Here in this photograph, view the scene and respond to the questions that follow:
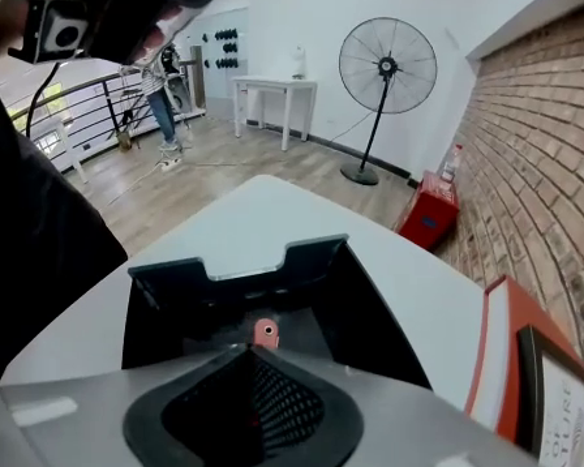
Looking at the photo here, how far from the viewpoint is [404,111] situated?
1802mm

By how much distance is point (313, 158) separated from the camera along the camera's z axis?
7.445ft

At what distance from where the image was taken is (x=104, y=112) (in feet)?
6.179

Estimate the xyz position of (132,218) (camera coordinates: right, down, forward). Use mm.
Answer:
(-1211, -140, 1196)

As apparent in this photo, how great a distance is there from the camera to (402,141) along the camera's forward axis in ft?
6.939

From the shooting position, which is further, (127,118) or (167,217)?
(127,118)

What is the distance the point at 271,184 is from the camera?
0.828 feet

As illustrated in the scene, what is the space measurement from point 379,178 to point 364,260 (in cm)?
233.1

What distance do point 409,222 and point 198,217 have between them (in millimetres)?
1107

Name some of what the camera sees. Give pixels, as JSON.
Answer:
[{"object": "utility knife", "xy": [266, 334]}]

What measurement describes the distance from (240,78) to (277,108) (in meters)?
0.697

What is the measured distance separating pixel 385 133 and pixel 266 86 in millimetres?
1479

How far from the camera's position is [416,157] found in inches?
83.50

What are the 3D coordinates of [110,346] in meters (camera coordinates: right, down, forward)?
(-0.123, 0.078, 0.086)

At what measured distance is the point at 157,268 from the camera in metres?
0.088

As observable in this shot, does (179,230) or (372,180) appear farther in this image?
(372,180)

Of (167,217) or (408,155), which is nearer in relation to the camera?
(167,217)

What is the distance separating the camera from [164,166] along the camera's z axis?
1743mm
